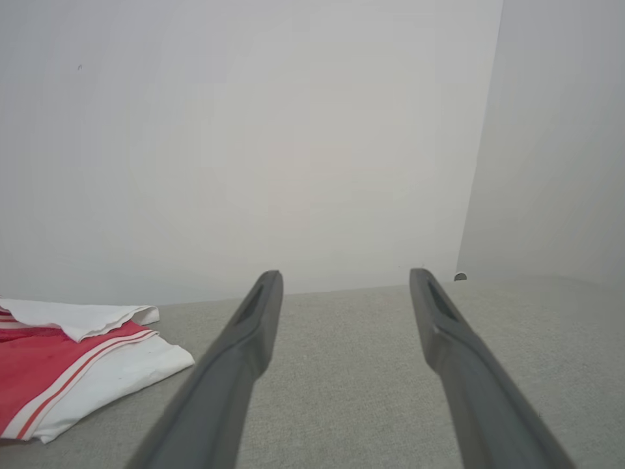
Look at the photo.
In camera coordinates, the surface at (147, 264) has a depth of 69.5 centimeters.
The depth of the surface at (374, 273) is 78.3 centimeters.
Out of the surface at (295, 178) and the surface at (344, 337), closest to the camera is the surface at (344, 337).
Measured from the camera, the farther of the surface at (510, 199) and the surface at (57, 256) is the surface at (510, 199).
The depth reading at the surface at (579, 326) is 40.7 centimeters.
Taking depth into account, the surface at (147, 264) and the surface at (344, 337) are 49.0 centimeters apart.
